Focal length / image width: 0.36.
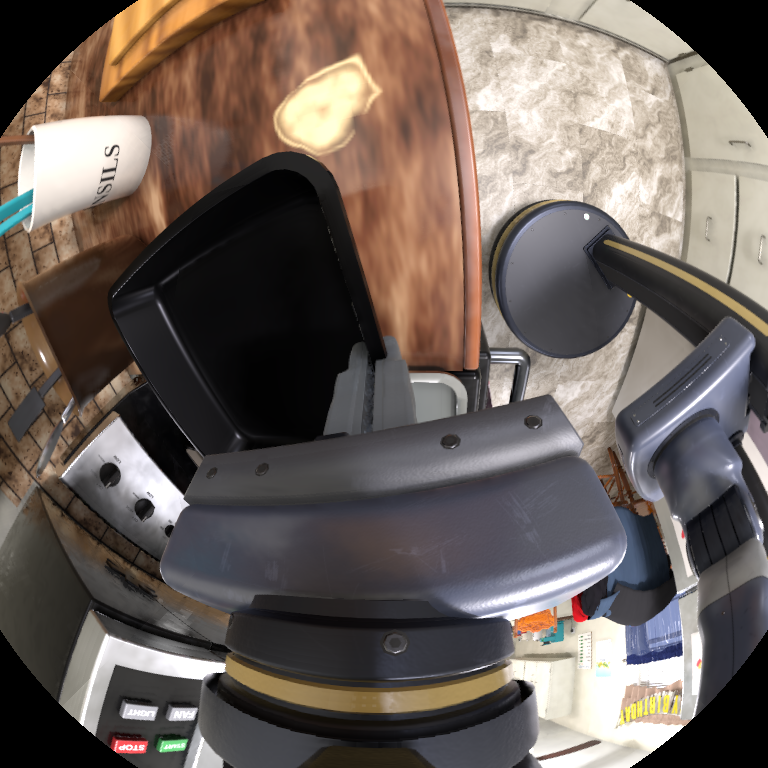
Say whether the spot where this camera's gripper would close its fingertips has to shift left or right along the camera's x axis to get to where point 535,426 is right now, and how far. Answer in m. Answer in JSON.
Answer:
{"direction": "right", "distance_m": 0.039}

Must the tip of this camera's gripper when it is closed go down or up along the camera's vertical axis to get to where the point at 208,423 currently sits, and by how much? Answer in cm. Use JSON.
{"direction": "down", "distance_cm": 5.9}

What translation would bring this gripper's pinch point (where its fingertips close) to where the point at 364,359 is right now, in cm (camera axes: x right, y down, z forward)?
(-0.6, 0.5, -2.3)

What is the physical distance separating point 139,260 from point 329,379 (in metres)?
0.166

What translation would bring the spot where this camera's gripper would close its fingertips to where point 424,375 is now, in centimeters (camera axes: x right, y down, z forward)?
(4.0, 0.9, 9.3)

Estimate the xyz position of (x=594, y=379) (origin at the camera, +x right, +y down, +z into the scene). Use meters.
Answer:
(1.116, -0.024, 1.160)

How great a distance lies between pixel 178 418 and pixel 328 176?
0.827ft

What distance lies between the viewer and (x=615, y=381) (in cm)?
113.0

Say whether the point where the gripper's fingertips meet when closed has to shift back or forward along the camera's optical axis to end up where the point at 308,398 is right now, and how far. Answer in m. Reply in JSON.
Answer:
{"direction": "forward", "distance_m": 0.068}

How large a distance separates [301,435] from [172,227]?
21.0 cm

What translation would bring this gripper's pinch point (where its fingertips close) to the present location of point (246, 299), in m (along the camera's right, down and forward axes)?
(-0.096, -0.044, 0.021)

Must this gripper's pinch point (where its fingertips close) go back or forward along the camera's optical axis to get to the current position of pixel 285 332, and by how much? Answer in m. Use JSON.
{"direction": "forward", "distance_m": 0.032}

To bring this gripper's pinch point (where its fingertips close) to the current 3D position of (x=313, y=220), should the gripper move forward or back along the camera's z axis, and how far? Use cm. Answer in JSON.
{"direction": "back", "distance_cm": 2.0}

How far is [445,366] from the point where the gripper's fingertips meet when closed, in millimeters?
123

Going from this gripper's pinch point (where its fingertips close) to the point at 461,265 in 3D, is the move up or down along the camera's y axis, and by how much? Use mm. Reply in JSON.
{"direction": "up", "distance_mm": 78}

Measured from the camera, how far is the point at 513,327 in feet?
2.850

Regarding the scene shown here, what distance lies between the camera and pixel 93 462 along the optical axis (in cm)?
25.2

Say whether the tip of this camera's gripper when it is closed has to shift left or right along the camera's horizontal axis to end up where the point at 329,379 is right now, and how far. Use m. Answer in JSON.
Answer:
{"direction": "left", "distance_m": 0.038}

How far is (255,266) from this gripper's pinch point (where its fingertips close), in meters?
0.103

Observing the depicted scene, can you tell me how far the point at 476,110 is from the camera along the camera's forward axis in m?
0.607
